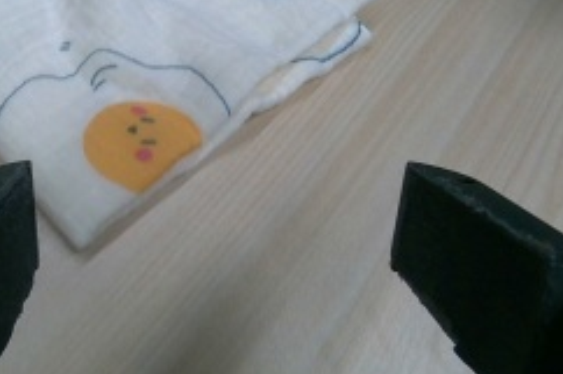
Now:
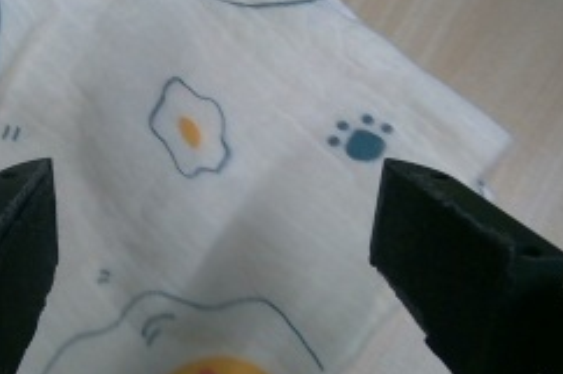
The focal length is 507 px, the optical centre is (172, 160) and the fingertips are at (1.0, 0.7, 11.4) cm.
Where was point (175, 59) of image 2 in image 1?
out of view
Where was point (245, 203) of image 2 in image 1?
[180, 13]
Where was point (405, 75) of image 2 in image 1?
out of view
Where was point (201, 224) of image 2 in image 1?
[146, 18]
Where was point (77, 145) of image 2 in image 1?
out of view
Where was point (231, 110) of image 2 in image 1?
out of view
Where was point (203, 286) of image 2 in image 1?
[142, 53]
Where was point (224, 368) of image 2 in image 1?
[152, 107]
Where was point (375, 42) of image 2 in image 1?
out of view
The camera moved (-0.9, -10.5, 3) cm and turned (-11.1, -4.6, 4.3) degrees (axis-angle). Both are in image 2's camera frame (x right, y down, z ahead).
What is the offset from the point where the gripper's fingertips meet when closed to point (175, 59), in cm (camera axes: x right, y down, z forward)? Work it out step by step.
In image 1: out of view, so can't triangulate
Depth ≈ 15.9 cm
Right of the camera = (x - centre x) * depth / focal length = (175 - 172) * 15.9 / 507 = 0.1 cm
Down from the camera = (y - centre y) * depth / focal length = (59 - 160) * 15.9 / 507 = -3.2 cm
From the fingertips = (right, down, depth) - fingertips = (0.1, -3.2, 15.9) - (1.0, 0.7, 11.4) = (-0.9, -3.9, 4.5) cm
Is that point where the fingertips would close? no
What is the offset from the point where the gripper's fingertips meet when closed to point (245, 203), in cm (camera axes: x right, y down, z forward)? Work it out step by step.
In image 1: (180, 13)
Lens distortion: small
With the camera's turn undone = (180, 13) rotated by (11.1, 4.6, -4.3) degrees = (207, -104)
Shift in y = -104 - 203 = -307 px
Pixels from centre = -104 - 160 = -264 px
Depth = (focal length * move down - pixels from centre * move ahead) / shift = (507 * (-10.5) - (-264) * 3) / (-307) = (-5323.5 - (-792)) / (-307) = -4531.5 / (-307) = 14.8 cm
Right of the camera = (x - centre x) * depth / focal length = (245 - 172) * 14.8 / 507 = 2.1 cm
Down from the camera = (y - centre y) * depth / focal length = (203 - 160) * 14.8 / 507 = 1.3 cm
From the fingertips = (right, down, depth) - fingertips = (2.1, 1.3, 14.8) - (1.0, 0.7, 11.4) = (1.1, 0.6, 3.4) cm
Is that point where the fingertips would close? no
